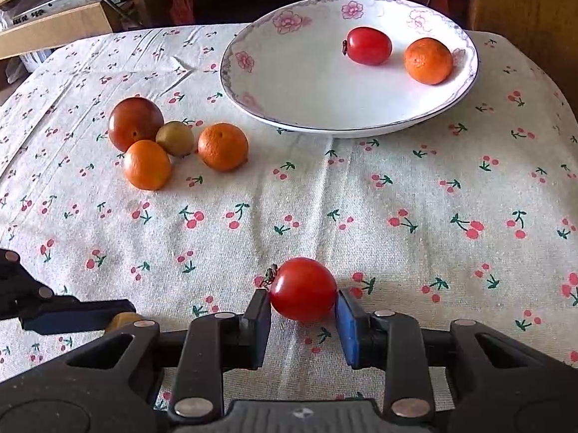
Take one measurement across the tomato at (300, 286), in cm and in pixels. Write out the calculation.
Physical span ≈ 2.6 cm
Opposite edges: (289, 319), (310, 258)
Span in the image = √((310 − 289)² + (319 − 258)²) = 65 px
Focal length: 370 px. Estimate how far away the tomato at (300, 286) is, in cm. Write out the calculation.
Depth = focal length × physical span ÷ span in the image = 370 × 2.6 ÷ 65 = 14.8 cm
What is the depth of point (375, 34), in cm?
25.1
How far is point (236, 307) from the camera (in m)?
0.175
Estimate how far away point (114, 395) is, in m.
0.053
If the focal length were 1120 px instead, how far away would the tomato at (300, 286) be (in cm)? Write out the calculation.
Depth = focal length × physical span ÷ span in the image = 1120 × 2.6 ÷ 65 = 44.8 cm
